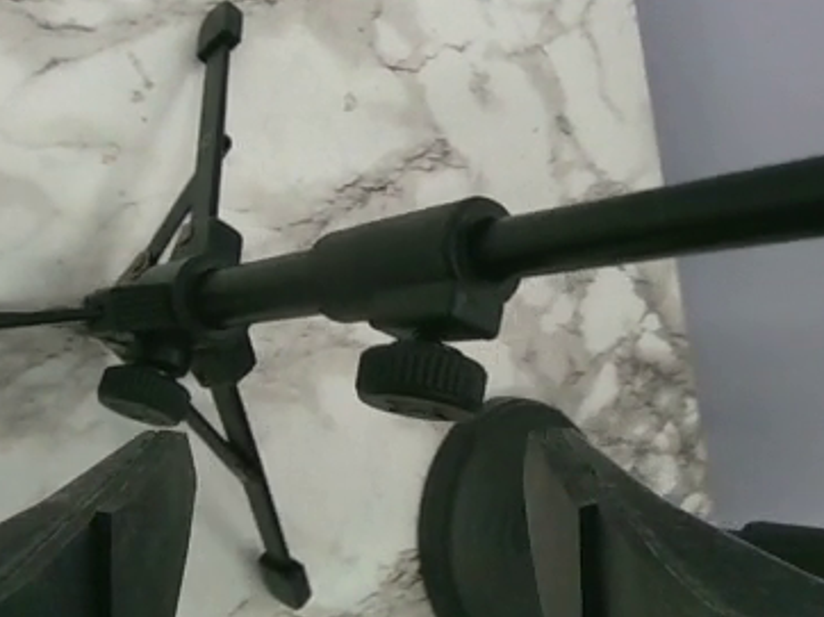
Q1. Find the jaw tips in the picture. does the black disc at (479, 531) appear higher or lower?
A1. lower

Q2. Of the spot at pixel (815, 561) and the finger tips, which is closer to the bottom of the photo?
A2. the spot at pixel (815, 561)

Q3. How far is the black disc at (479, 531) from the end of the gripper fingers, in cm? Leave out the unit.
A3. 21.6

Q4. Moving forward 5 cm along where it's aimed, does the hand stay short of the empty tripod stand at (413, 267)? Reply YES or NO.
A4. NO

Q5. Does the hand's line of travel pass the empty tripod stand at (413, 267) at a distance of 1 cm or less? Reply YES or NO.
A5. NO

